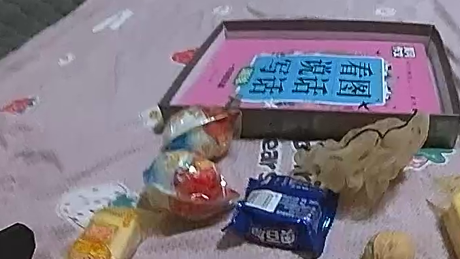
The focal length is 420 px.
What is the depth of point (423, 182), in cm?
33.6
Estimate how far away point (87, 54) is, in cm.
59.6
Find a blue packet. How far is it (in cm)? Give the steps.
Position in the image: (280, 212)
Opposite edges: (242, 198), (329, 229)
Apparent size = √((329 − 242)² + (229 − 198)²) = 92 px
Actual size ≈ 6.5 cm
Depth = focal length × actual size ÷ apparent size = 420 × 6.5 ÷ 92 = 29.7 cm
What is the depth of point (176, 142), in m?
0.361
